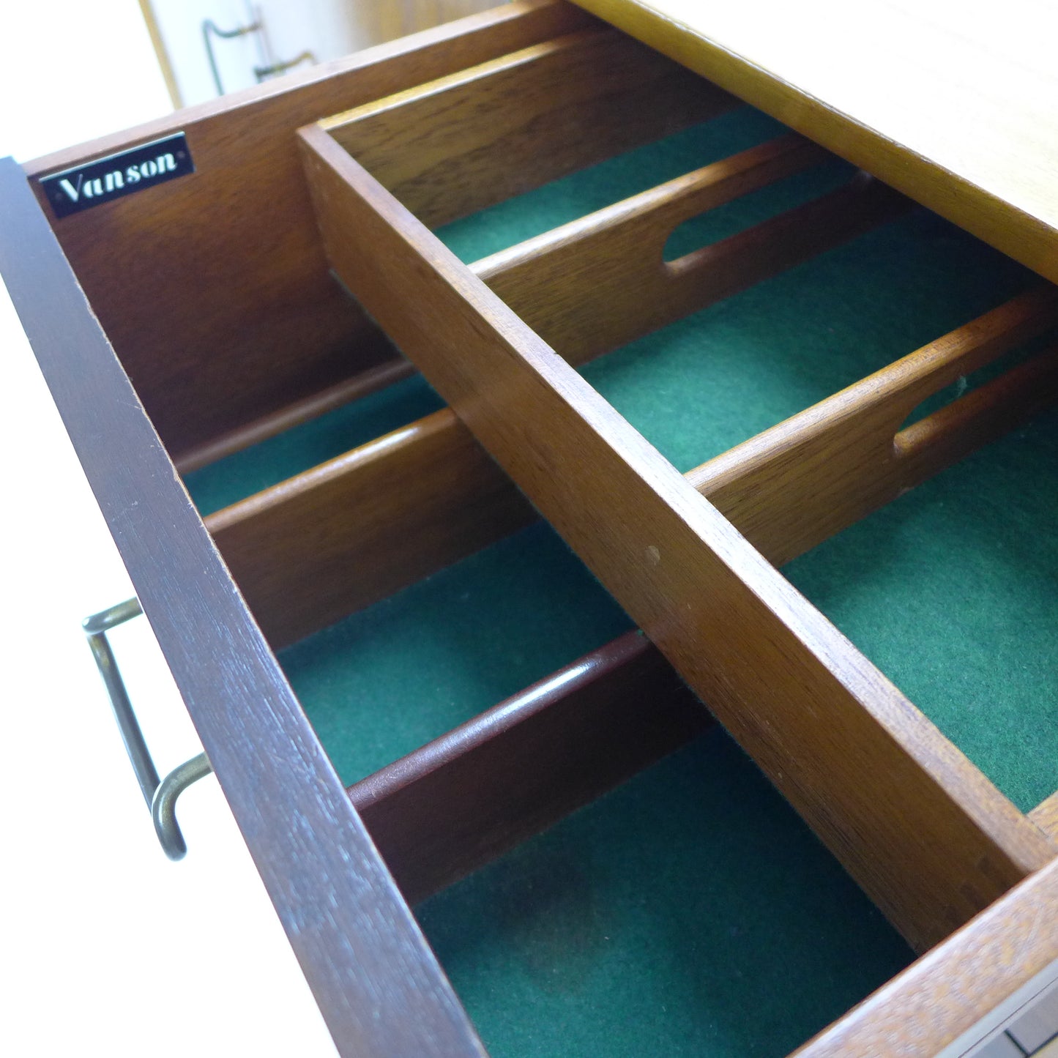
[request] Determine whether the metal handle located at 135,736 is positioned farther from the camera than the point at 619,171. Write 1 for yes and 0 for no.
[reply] 0
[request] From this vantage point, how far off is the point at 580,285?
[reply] About 47.6 cm.
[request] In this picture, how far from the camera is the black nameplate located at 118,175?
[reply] Roughly 48.8 cm from the viewpoint.
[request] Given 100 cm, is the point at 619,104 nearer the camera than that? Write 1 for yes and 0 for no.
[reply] 1
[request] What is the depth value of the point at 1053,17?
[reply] It's 44.5 cm away.
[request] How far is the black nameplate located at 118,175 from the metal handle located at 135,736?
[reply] Just about 19.2 cm.
